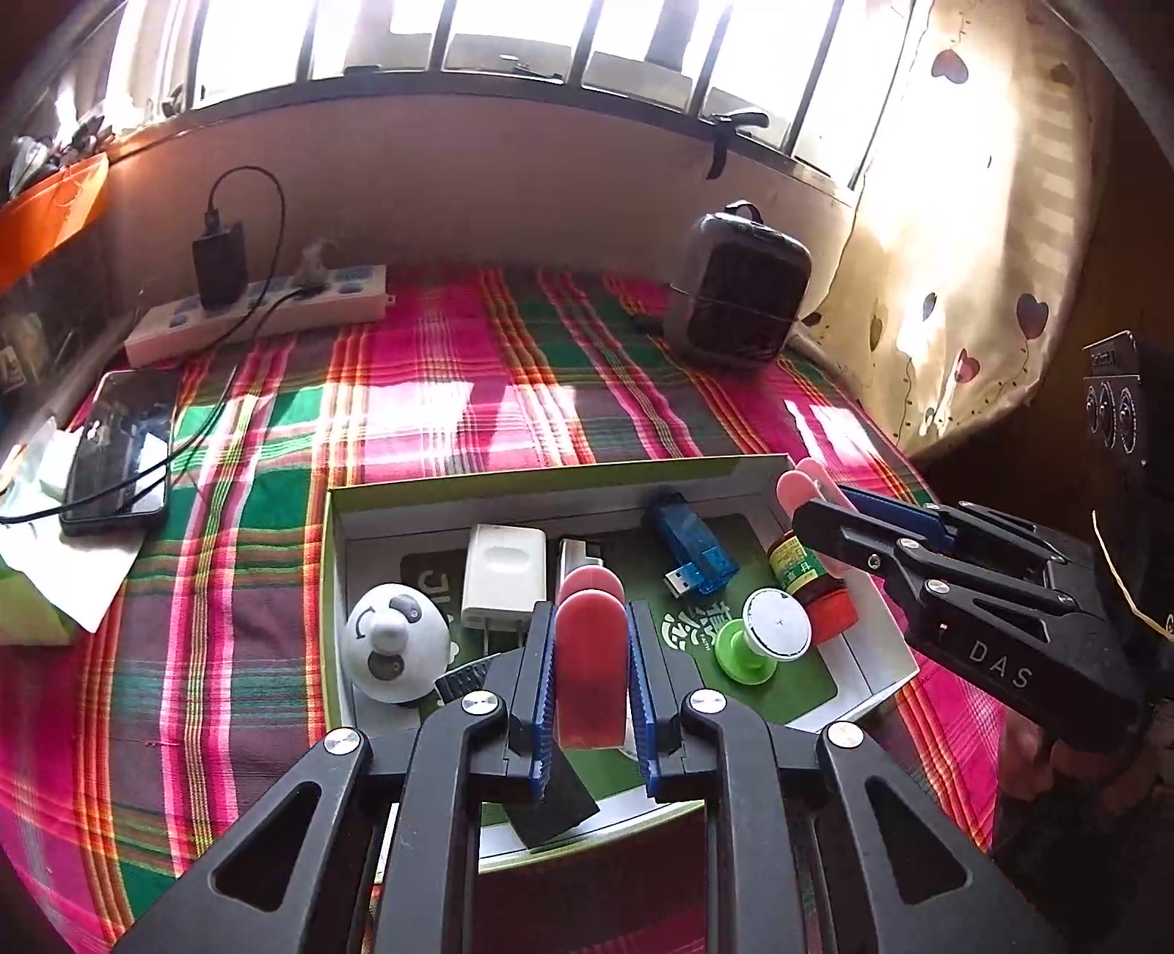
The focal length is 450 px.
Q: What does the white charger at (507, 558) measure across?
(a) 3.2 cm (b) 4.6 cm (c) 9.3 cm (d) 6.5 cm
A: a
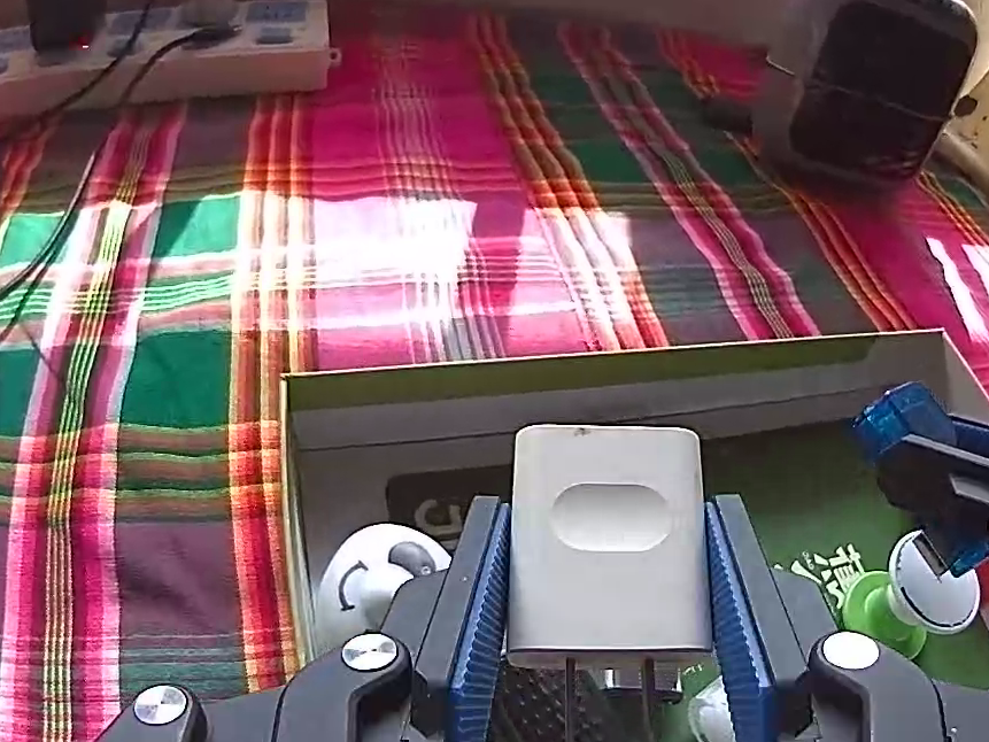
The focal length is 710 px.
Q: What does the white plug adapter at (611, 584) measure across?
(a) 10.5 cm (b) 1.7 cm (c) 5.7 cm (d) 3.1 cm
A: d
